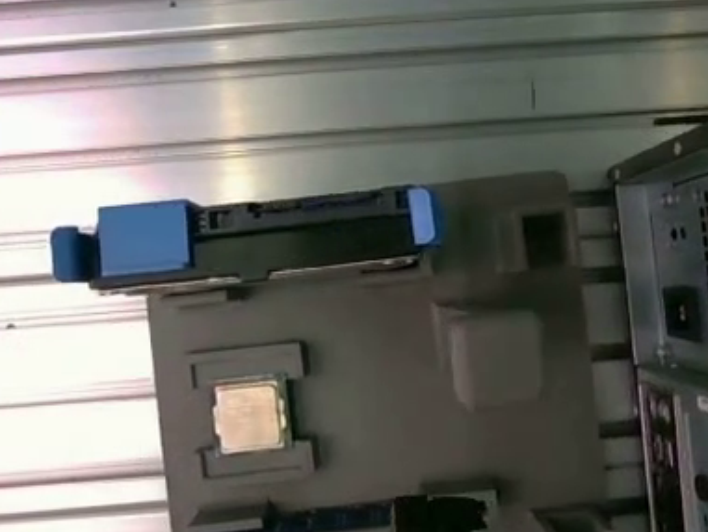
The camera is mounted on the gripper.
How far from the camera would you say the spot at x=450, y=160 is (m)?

0.380 m

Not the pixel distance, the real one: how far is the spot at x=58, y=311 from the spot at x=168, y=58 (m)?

0.142 m

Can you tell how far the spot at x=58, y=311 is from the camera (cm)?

38.3 cm

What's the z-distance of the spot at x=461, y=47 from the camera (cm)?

38.2 cm

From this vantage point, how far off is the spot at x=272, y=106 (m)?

0.383 m

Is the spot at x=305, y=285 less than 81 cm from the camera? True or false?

True

